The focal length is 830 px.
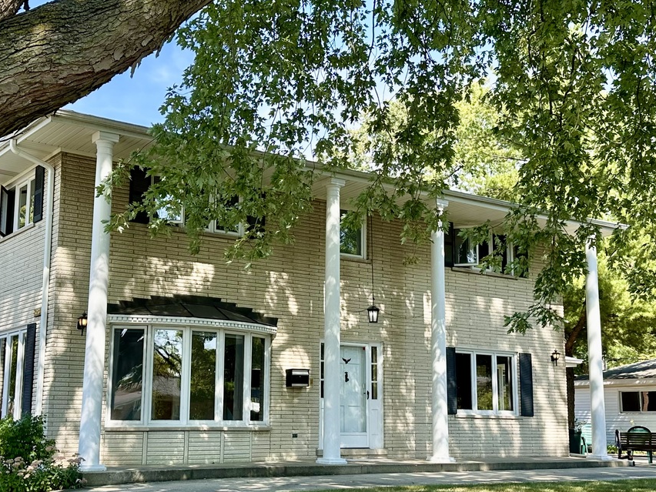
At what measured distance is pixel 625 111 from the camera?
8.66 metres

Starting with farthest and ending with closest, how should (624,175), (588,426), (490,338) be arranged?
(588,426), (490,338), (624,175)

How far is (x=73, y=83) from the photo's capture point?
4.09 metres

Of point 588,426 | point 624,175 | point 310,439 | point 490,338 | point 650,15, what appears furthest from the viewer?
point 588,426

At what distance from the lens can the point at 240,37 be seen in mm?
9359

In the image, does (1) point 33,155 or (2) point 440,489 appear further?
(1) point 33,155

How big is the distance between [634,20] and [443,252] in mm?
10511

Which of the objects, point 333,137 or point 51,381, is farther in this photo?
point 51,381

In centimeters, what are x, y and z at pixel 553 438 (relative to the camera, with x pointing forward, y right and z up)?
(1961, 533, -454)

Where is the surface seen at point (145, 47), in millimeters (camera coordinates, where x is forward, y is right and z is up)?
(4316, -947, 1028)

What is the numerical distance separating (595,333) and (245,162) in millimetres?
12518

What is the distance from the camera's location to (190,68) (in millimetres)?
10187

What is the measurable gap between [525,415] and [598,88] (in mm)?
11648

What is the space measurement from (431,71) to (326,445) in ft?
24.5

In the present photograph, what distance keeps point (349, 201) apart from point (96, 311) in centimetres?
646

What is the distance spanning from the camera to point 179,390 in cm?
1434

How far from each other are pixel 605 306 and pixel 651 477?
15.8 meters

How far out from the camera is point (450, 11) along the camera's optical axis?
29.3ft

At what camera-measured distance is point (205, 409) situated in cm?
1462

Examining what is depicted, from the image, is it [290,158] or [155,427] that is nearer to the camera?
[290,158]

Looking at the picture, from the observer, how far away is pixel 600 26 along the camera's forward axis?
8.56 meters

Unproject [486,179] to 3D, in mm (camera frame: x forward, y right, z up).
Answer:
(31451, 5972, 2512)

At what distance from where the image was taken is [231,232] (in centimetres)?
1579
